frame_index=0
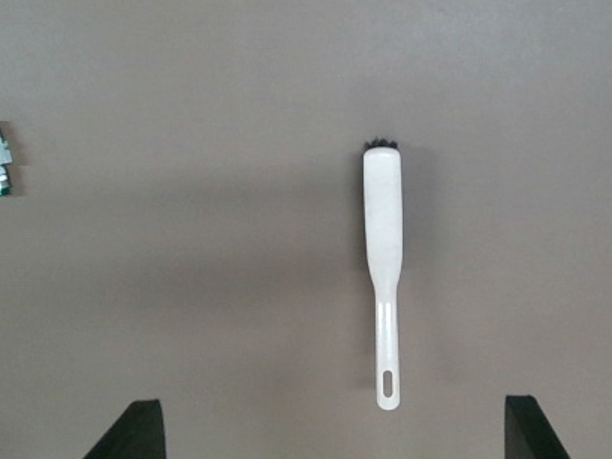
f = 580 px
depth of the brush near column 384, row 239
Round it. 62 centimetres
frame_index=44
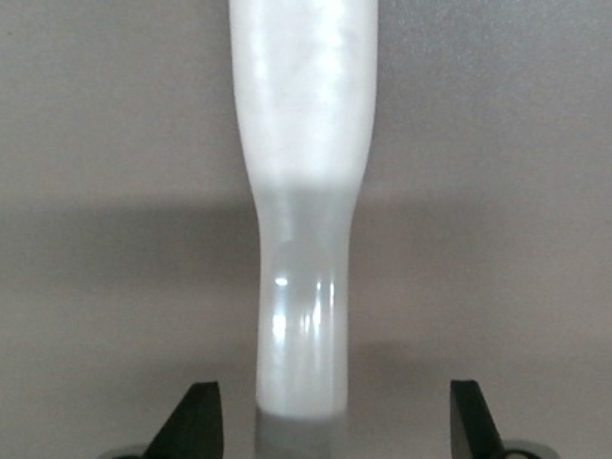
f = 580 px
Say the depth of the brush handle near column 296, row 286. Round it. 16 centimetres
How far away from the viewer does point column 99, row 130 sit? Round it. 21 centimetres
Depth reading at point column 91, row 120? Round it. 20 centimetres
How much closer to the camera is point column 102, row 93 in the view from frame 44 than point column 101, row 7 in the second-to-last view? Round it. 43 centimetres
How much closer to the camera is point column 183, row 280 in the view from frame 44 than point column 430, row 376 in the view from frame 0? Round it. 48 centimetres
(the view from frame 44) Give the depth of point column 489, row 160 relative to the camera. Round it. 19 centimetres
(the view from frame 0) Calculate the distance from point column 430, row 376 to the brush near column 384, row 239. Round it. 19 centimetres
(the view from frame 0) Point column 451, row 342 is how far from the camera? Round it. 68 centimetres
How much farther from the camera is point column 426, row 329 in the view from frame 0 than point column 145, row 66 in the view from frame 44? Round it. 48 centimetres
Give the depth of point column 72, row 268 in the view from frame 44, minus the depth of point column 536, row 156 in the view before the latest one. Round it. -39 centimetres
